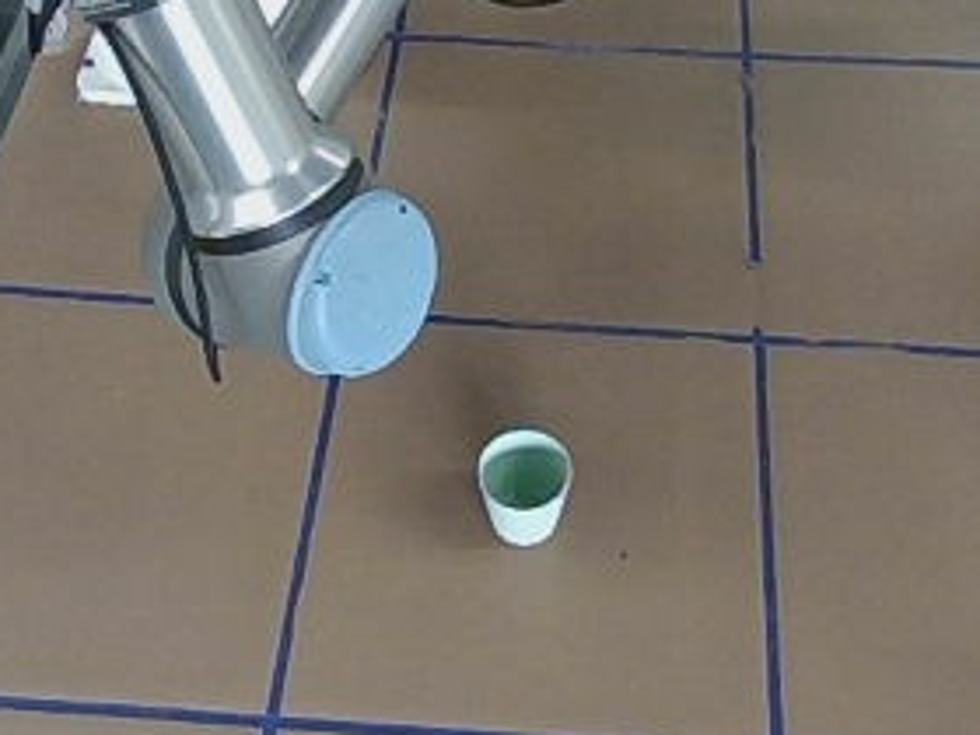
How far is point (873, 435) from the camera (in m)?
1.179
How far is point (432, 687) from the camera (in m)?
1.041
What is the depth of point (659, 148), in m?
1.382
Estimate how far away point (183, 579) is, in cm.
109.3
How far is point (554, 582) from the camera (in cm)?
109.3
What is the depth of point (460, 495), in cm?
113.9
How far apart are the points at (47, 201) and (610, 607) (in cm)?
72.6
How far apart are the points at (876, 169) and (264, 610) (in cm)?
77.7
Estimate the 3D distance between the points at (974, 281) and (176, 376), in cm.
77.9
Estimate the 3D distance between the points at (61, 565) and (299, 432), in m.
0.232
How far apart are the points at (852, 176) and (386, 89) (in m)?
0.515
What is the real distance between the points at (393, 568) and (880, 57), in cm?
81.8
